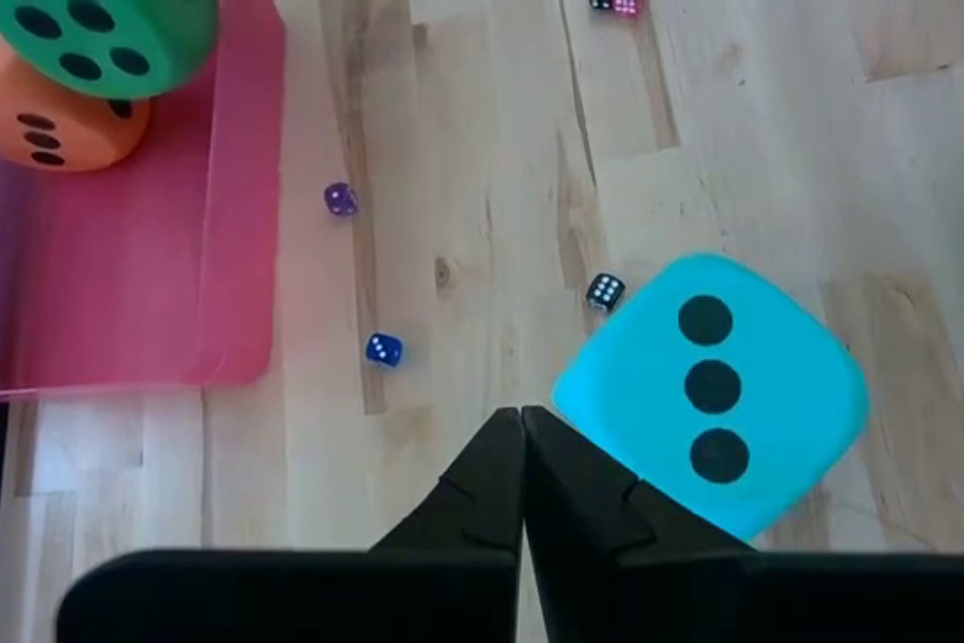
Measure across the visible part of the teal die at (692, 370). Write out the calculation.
Physical span ~ 7.8 cm
Opposite edges: (620, 311), (821, 476)
Apparent span = sqrt((821 - 620)**2 + (476 - 311)**2) = 260 px
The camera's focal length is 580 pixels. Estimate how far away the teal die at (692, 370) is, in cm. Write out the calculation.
Distance = focal length * physical span / apparent span = 580 * 7.8 / 260 = 17.4 cm
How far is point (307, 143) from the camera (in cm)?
33.5
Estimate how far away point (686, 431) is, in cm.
18.0
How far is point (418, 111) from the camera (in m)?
0.32
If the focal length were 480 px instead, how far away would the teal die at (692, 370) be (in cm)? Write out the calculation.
Distance = focal length * physical span / apparent span = 480 * 7.8 / 260 = 14.4 cm
